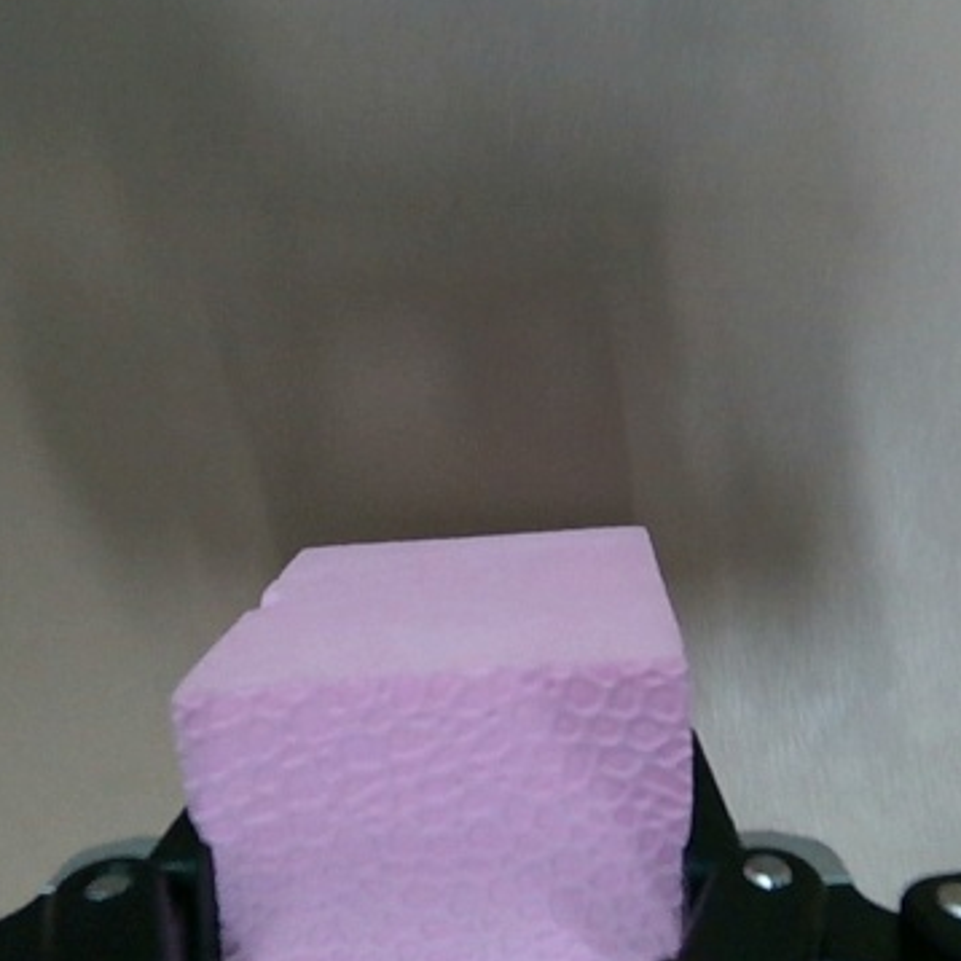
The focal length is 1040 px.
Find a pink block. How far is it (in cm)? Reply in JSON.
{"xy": [438, 747], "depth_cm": 11.6}
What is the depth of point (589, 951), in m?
0.12
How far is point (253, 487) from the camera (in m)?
0.19
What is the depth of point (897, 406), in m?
0.18
